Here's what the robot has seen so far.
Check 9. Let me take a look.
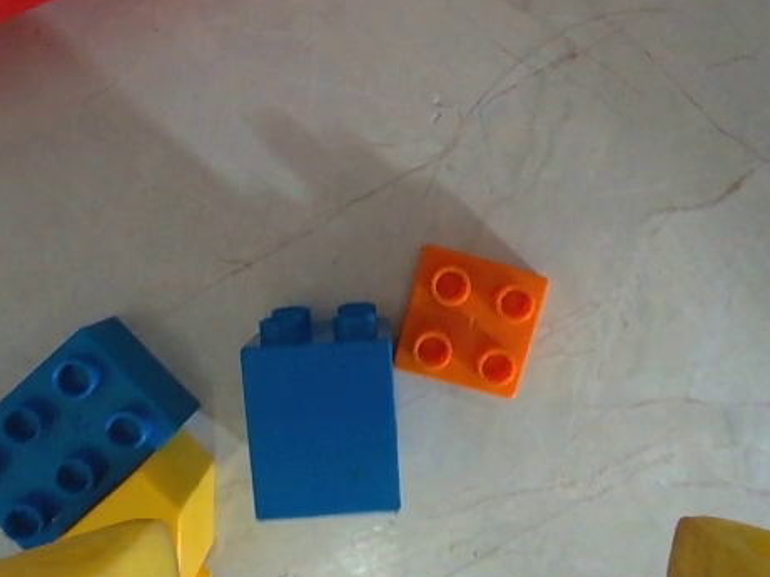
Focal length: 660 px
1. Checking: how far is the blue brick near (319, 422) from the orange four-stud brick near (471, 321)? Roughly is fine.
Roughly 4cm
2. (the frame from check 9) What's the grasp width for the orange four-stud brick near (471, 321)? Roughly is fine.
Roughly 3cm
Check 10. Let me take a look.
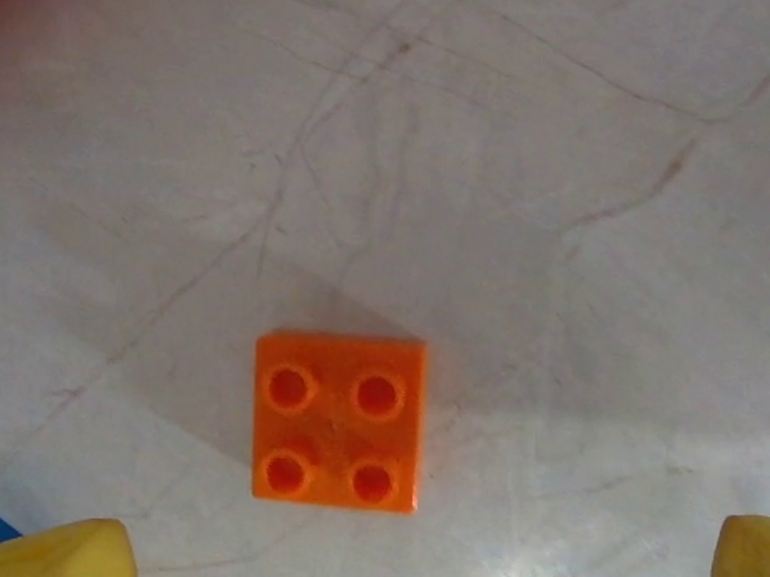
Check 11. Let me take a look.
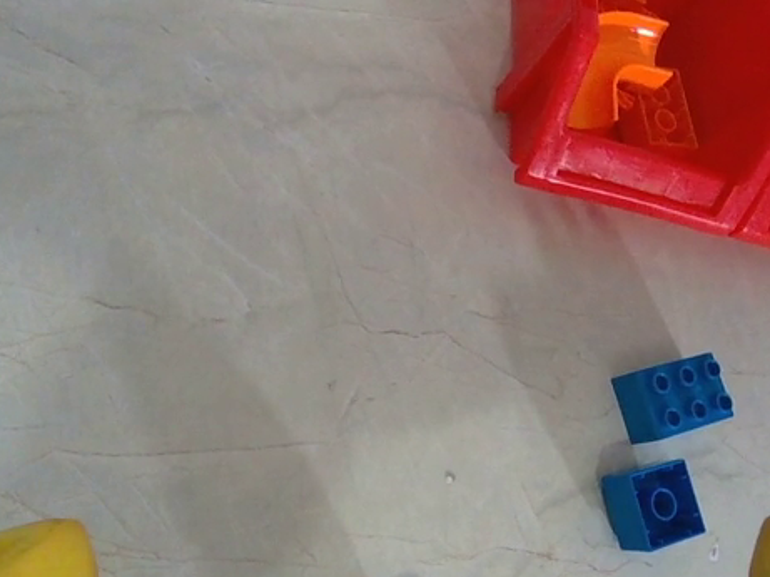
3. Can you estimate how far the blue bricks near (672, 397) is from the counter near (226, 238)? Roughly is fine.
Roughly 21cm
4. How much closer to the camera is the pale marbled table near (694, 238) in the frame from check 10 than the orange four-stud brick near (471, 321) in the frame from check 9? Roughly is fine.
4cm
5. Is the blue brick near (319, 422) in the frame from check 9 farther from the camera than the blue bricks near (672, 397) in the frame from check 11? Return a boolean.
False
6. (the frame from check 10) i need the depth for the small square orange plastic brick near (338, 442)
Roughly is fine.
Roughly 12cm
